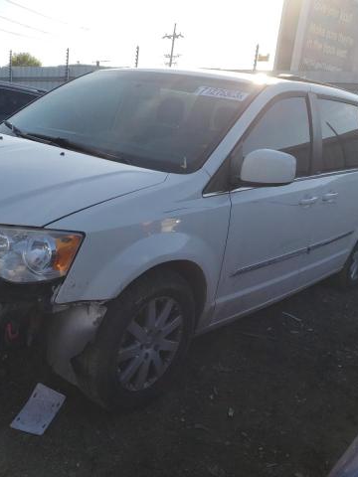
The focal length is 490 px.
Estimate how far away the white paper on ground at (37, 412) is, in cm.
256.8
